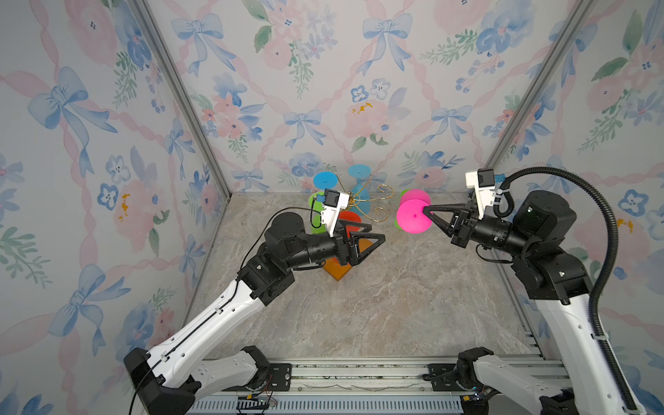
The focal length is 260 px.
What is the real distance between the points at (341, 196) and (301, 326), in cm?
54.3
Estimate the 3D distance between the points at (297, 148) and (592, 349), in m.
1.01
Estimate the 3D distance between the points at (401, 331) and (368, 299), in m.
0.15
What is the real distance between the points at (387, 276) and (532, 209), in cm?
60.9
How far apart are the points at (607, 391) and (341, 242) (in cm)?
44.1
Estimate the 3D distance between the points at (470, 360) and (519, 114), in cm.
85.2
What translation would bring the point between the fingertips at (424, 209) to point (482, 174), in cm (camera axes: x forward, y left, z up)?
-8.3, -7.7, 5.9
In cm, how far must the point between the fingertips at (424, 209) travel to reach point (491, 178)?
13.7
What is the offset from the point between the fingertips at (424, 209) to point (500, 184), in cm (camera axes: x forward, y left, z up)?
-8.8, -10.7, 4.0
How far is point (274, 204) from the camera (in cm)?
119.7
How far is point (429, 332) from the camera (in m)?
0.84
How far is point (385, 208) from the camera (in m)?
1.19
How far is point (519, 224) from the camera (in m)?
0.44
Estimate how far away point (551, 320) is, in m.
0.41
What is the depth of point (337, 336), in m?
0.84
